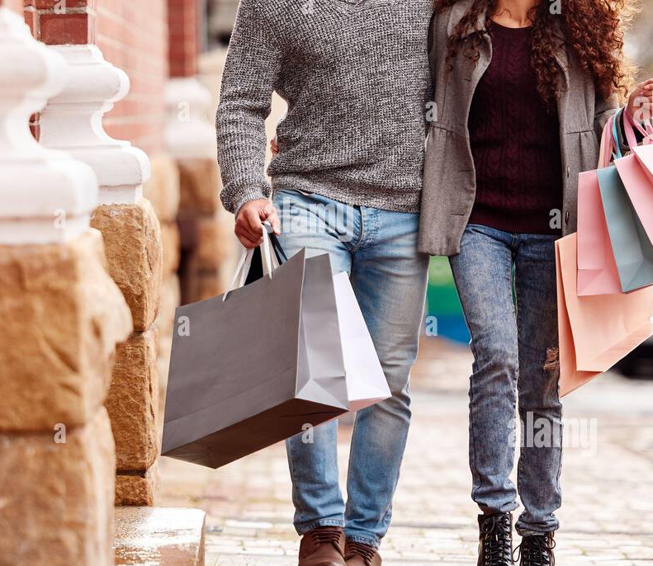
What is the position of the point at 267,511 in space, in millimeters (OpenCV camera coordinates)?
(-254, 993, 12914)

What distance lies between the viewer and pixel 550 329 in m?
8.65

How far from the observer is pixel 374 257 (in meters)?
8.57

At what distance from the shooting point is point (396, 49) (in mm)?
8582

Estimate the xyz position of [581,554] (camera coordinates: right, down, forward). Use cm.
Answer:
(96, 102, 1121)

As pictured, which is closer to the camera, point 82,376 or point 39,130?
point 82,376

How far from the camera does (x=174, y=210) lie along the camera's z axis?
18.5 meters

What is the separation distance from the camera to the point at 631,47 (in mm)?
54313

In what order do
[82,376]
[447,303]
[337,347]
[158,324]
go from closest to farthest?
[82,376]
[337,347]
[158,324]
[447,303]

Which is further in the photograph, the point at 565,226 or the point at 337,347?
the point at 565,226

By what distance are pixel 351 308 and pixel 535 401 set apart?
4.01ft

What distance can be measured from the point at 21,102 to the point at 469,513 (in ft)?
24.9

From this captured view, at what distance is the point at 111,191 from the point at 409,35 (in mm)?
974

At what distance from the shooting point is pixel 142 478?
8.63 metres

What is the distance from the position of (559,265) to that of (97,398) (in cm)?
257

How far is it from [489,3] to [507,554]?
62.7 inches

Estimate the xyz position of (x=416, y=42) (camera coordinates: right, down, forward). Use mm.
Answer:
(261, -699, 8645)

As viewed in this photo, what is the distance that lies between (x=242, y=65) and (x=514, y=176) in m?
0.86

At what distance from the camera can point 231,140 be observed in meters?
8.53

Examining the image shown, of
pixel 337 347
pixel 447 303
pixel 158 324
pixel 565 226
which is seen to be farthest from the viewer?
pixel 447 303

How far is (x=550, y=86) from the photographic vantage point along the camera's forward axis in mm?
8382

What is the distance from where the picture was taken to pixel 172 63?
20154 mm
